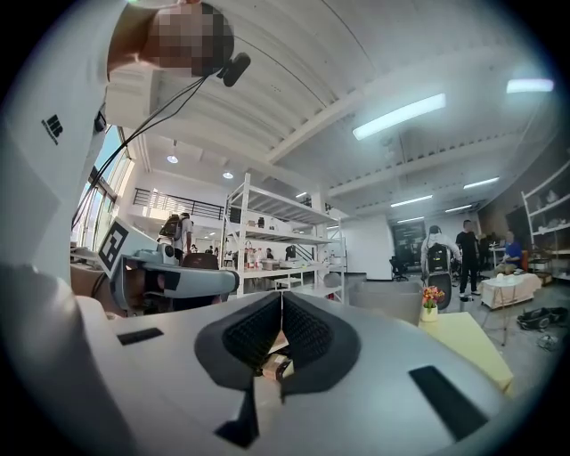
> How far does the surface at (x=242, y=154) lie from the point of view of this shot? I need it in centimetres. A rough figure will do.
around 197 cm
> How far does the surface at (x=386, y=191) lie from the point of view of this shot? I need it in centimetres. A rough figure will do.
around 344 cm
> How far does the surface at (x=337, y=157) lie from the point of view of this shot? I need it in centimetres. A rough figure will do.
around 237 cm
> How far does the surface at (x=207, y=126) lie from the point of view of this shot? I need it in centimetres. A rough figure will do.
around 161 cm
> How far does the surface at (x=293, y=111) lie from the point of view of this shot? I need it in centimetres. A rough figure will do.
around 151 cm
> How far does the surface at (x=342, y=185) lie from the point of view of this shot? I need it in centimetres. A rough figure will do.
around 330 cm
